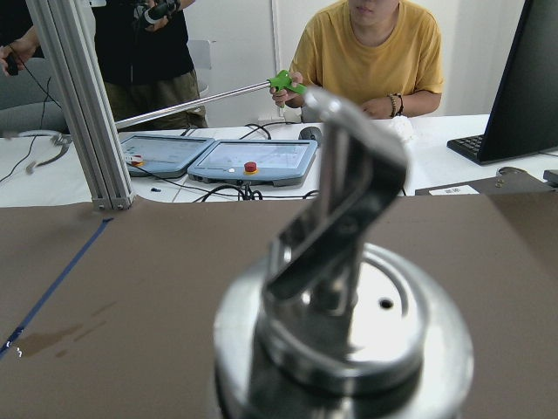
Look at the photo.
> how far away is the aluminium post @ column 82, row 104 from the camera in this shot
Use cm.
59.1
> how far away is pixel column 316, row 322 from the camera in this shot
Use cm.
15.8
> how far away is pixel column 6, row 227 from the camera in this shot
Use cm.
66.7
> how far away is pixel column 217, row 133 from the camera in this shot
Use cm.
126.7
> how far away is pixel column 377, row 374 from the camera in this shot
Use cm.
14.3
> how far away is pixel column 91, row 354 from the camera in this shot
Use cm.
42.2
